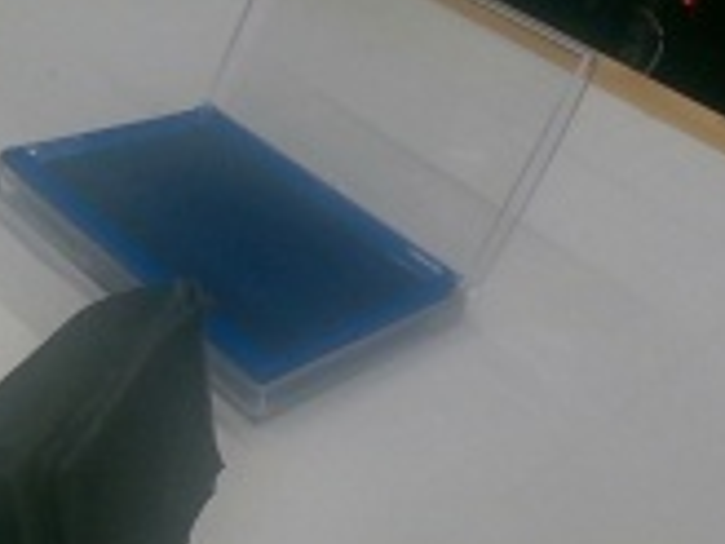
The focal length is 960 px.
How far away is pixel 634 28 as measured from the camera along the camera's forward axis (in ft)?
6.319

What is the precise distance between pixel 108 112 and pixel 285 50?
81mm

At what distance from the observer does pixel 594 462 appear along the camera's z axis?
0.273 meters

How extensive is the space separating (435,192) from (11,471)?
10.45 inches

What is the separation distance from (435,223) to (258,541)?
0.132m

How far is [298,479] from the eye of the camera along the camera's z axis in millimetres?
251

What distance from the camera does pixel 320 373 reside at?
0.276 m

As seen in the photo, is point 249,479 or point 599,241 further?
point 599,241

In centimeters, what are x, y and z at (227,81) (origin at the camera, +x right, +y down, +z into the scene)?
(-4.9, -7.2, 37.7)

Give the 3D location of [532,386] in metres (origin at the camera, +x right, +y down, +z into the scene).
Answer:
(0.054, 0.036, 0.297)

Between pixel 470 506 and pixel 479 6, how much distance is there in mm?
163

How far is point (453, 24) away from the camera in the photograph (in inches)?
12.69

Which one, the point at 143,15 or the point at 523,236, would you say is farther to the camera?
the point at 143,15

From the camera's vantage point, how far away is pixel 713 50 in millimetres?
1876

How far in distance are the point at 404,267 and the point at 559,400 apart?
65mm

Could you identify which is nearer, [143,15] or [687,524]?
[687,524]

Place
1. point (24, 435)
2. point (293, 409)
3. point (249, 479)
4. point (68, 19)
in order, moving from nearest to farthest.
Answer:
1. point (24, 435)
2. point (249, 479)
3. point (293, 409)
4. point (68, 19)

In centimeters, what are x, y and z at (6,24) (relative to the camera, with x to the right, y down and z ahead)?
(-15.2, -10.7, 44.2)

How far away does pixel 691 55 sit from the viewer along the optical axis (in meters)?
1.923

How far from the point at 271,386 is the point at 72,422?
7.44 inches

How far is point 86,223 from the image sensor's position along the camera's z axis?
0.305 m

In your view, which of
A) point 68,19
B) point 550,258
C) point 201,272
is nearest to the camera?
point 201,272

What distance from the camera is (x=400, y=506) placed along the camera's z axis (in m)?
0.248
